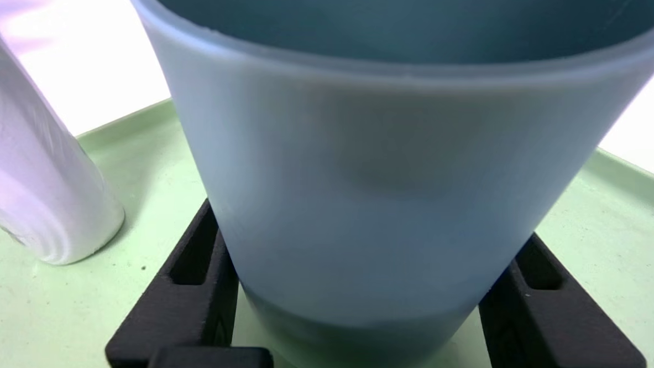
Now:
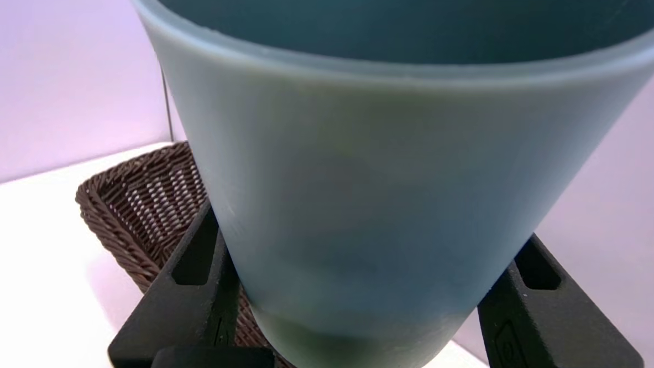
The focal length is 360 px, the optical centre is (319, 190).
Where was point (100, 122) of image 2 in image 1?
out of view
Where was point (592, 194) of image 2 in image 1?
out of view
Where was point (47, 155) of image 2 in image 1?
out of view
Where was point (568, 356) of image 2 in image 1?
on the gripper
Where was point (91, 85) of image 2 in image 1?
out of view
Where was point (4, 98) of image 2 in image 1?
out of view
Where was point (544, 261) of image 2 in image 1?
on the gripper
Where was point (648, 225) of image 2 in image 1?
out of view
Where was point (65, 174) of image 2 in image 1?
out of view
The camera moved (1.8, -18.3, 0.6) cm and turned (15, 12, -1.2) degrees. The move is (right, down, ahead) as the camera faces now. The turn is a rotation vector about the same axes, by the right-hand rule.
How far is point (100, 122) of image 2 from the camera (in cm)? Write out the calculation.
Match in image 1: out of view, so can't triangulate
Depth ~ 51.5 cm
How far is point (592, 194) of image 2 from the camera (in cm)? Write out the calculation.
Match in image 1: out of view, so can't triangulate
Depth ~ 21.4 cm
